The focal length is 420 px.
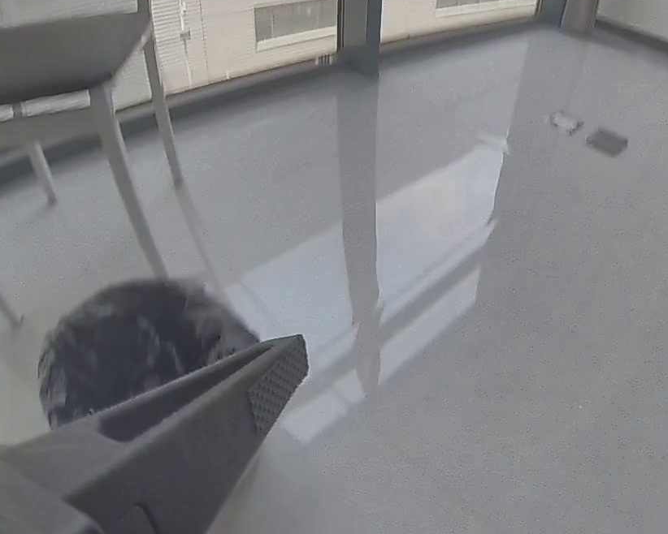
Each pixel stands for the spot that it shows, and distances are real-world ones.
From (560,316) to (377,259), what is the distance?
1.241ft

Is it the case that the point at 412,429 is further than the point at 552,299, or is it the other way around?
the point at 552,299

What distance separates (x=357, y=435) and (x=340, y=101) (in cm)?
104.0

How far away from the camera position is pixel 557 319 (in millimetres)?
730

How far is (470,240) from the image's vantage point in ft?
2.924

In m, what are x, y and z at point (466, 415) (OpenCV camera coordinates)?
(0.190, 0.238, 0.649)

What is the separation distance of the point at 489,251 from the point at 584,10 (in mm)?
2005

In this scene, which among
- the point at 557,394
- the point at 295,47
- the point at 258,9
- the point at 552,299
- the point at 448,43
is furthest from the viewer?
the point at 448,43

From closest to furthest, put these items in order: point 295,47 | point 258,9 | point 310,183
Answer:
point 310,183 → point 258,9 → point 295,47

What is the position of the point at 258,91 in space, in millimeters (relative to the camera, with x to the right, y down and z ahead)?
(-274, -556, 1364)

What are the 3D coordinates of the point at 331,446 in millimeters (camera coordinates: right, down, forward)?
(-16, 264, 649)

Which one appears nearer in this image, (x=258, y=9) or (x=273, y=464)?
(x=273, y=464)

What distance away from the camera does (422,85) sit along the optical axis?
4.655ft

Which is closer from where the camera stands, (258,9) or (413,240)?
(413,240)

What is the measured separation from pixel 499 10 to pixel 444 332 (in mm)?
1952

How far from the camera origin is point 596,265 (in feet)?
2.616

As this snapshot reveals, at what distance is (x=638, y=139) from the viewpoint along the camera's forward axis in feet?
3.641

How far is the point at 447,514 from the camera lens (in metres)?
0.559

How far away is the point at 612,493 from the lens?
51.9 centimetres

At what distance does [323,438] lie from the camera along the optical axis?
65.8cm

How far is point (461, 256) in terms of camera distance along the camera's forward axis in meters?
0.866

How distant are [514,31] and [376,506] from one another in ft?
7.404

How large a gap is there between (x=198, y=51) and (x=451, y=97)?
85.8 cm
